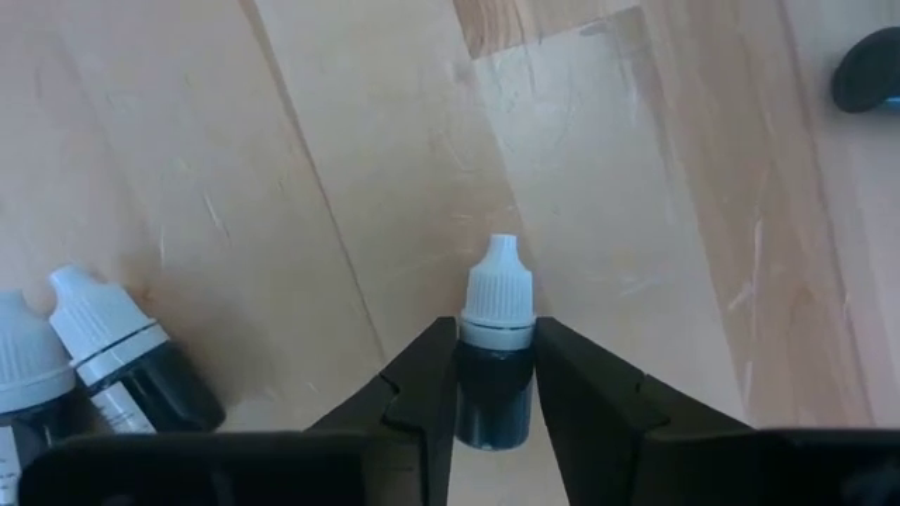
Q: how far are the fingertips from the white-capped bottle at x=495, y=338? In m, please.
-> 0.012 m
